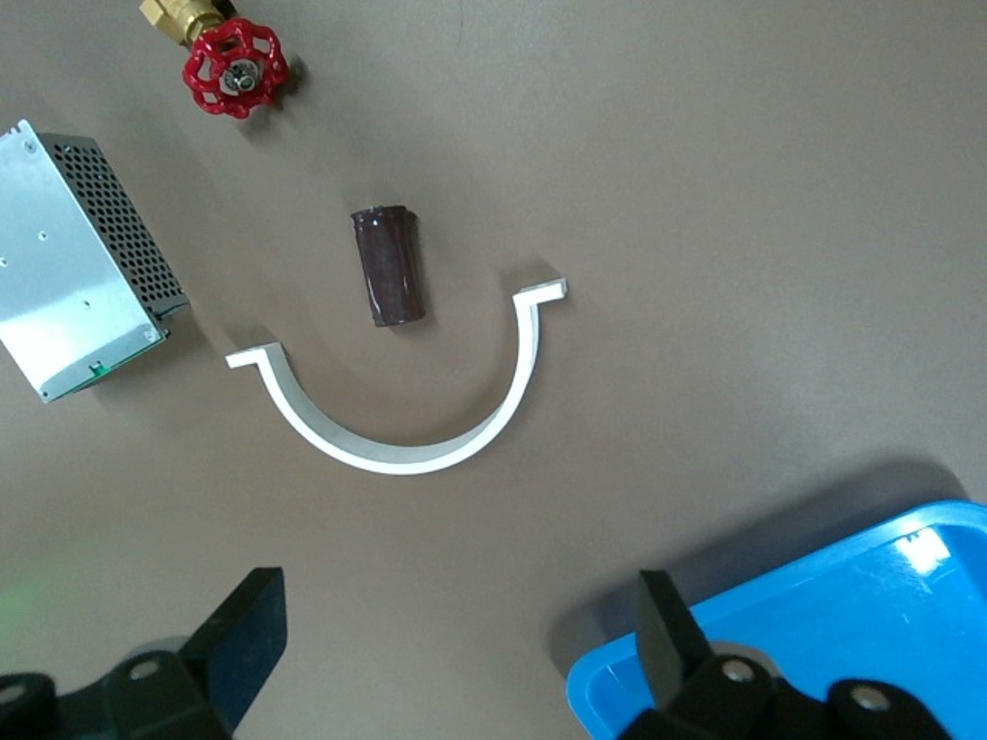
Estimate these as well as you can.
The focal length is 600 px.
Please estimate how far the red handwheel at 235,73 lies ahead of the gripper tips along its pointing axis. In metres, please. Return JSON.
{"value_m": 0.144}
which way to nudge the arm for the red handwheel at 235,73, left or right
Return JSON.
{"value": "left"}
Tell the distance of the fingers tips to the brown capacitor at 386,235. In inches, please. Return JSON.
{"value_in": 8.2}
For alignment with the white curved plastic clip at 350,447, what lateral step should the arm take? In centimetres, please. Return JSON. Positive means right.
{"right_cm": -7.8}
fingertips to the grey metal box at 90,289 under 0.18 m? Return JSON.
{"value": false}
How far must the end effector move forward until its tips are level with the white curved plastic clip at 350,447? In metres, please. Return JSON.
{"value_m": 0.194}
